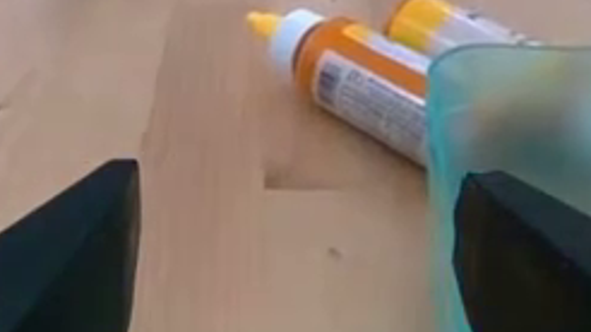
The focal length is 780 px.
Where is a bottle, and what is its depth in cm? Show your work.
Position in the image: (347, 66)
Edges: (325, 109), (370, 33)
Size in the image = sqrt((370 - 325)^2 + (109 - 33)^2) = 88 px
Actual size: about 3.4 cm
Depth = focal length * actual size / size in the image = 780 * 3.4 / 88 = 30.1 cm
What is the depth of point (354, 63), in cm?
29.1
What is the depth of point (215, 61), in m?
0.34
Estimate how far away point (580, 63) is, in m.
0.21
